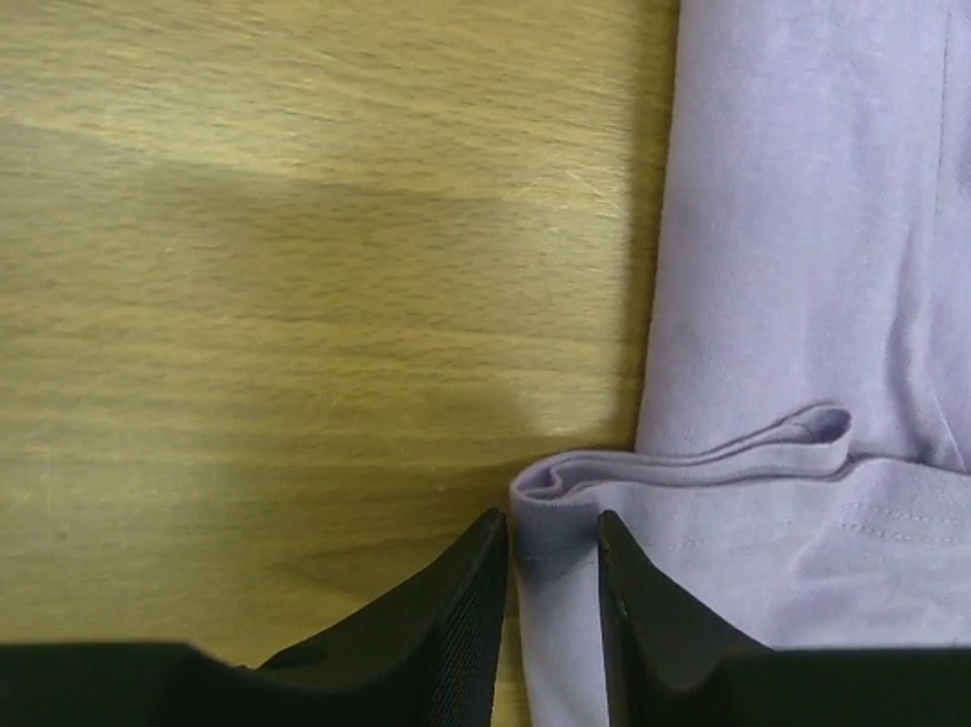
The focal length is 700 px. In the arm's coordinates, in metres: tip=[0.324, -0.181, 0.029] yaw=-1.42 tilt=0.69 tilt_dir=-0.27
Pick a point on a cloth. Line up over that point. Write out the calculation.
Cloth: at (893, 430)
Spot straight below the gripper: (546, 524)
Error right in the image ≈ 0.089 m
Error up in the image ≈ 0.014 m
Image right, in the arm's axes = (cos(yaw), sin(yaw)) = (cos(-1.42), sin(-1.42)) = (0.150, -0.989)
Image up, in the arm's axes = (-sin(yaw), cos(yaw)) = (0.989, 0.150)
Move = error right × image right + error up × image up = 0.089 × (0.150, -0.989) + 0.014 × (0.989, 0.150) = (0.027, -0.086) m
Goal = tip + move = (0.324, -0.181) + (0.027, -0.086) = (0.351, -0.267) m
Distance to move = √(0.027² + (-0.086)²) = 0.090 m
Already lined up (within 0.02 m)? 0.090 ≥ 0.02, so no
